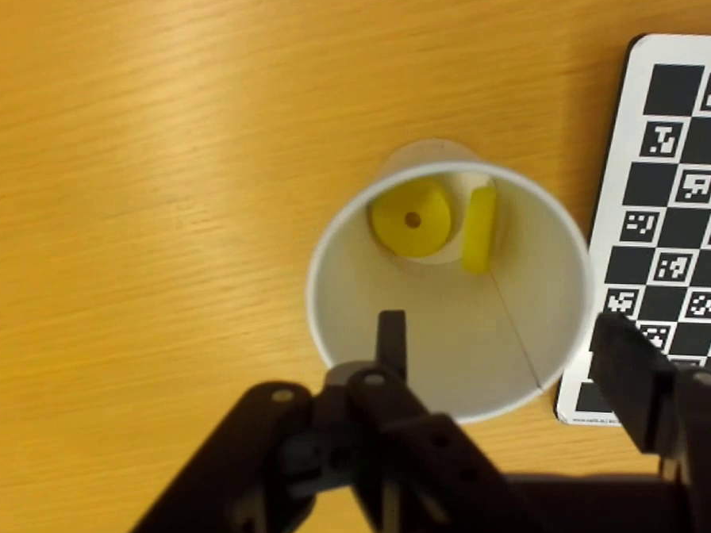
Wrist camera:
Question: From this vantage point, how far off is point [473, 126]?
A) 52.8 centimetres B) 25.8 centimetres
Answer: B

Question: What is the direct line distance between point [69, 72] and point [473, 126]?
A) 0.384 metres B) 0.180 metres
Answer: B

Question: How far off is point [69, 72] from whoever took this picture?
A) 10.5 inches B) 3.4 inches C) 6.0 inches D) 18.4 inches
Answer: A

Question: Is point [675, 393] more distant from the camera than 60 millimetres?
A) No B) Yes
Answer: B

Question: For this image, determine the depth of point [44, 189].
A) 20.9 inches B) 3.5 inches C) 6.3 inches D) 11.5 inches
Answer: D

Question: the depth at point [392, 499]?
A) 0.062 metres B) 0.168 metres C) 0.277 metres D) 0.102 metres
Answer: D

